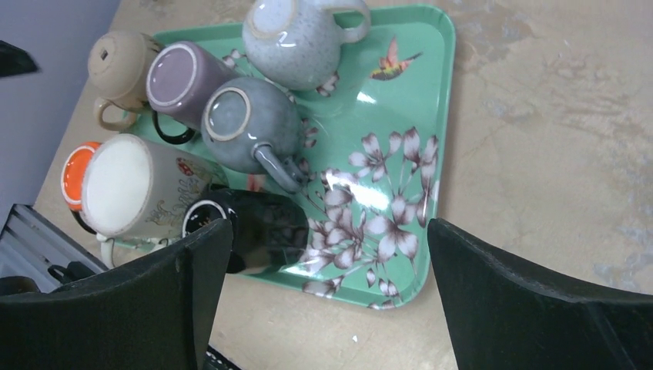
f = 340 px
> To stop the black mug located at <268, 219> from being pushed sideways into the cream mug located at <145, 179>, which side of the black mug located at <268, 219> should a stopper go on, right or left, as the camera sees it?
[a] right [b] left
[b] left
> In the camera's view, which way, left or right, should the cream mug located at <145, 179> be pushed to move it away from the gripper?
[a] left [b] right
[a] left
